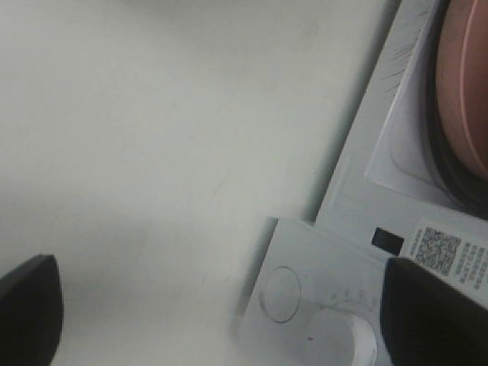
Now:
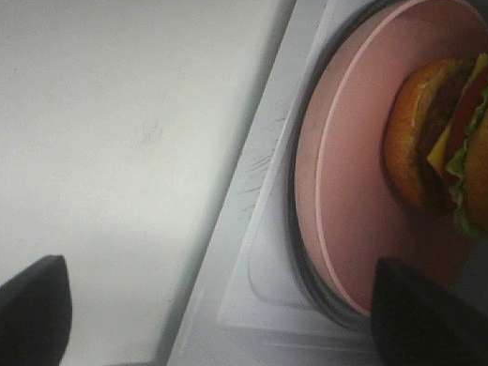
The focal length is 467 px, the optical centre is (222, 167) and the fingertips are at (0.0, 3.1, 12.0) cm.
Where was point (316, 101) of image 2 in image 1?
out of view
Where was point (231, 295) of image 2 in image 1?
[375, 158]
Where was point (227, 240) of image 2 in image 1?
[372, 116]
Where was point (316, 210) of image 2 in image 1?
[460, 79]
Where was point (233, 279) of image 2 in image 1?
[377, 146]
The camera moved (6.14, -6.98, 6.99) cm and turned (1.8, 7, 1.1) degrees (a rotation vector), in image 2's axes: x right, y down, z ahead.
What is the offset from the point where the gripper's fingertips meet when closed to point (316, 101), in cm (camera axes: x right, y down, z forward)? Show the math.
Same point in image 1: out of view, so can't triangulate
Depth ~ 25.2 cm
Right of the camera = (x - centre x) * depth / focal length = (316 - 222) * 25.2 / 467 = 5.1 cm
Down from the camera = (y - centre y) * depth / focal length = (101 - 167) * 25.2 / 467 = -3.6 cm
Offset = (right, down, depth) - fingertips = (5.1, -3.6, 25.2) - (0.0, 3.1, 12.0) = (5.1, -6.7, 13.2) cm
If I closed now, would that point be between the fingertips? no
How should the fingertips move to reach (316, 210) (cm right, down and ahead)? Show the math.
Same point in image 1: (460, 79)
Lens distortion: small
Corrected for the turn = (460, 79) rotated by (-1.8, -7, -1.1) degrees = (390, 94)
Parallax in y = 94 - 210 = -116 px
Pixels from centre = 94 - 167 = -73 px
Depth = (focal length * move down - pixels from centre * move ahead) / parallax = (467 * (-6.98) - (-73) * 6.99) / (-116) = (-3259.66 - (-510.27)) / (-116) = -2749.39 / (-116) = 23.7 cm
Right of the camera = (x - centre x) * depth / focal length = (316 - 222) * 23.7 / 467 = 4.8 cm
Down from the camera = (y - centre y) * depth / focal length = (210 - 167) * 23.7 / 467 = 2.2 cm
Offset = (right, down, depth) - fingertips = (4.8, 2.2, 23.7) - (0.0, 3.1, 12.0) = (4.8, -0.9, 11.7) cm
If I closed now, would that point be between the fingertips? no
